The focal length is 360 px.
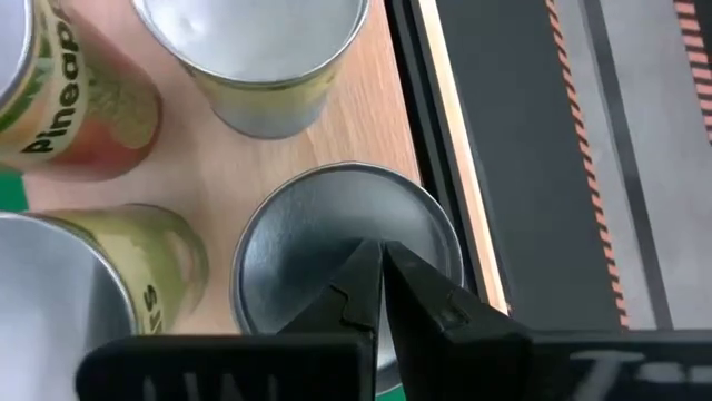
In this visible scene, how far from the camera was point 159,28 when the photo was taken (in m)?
0.098

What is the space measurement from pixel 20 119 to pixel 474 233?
0.228 meters

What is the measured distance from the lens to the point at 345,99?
20.5 cm

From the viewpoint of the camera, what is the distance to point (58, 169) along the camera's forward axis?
0.442 ft

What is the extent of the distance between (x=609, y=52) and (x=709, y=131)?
1.812ft

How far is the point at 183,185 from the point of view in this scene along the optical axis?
0.622 ft

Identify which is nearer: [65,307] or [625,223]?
[65,307]

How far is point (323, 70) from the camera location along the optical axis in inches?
4.34

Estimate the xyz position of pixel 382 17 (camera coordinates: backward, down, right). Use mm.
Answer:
(-210, -105, 18)

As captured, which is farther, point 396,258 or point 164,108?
point 164,108

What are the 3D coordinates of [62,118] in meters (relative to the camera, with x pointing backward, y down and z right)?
(-0.109, -0.024, -0.088)

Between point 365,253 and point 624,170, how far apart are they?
1.685 metres

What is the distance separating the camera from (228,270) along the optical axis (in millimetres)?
194

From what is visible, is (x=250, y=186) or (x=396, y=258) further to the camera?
(x=250, y=186)

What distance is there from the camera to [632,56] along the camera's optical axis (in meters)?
1.415

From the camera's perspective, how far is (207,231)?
19.1 centimetres

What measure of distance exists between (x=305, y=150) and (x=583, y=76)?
5.050 feet

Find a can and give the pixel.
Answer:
[345,251]
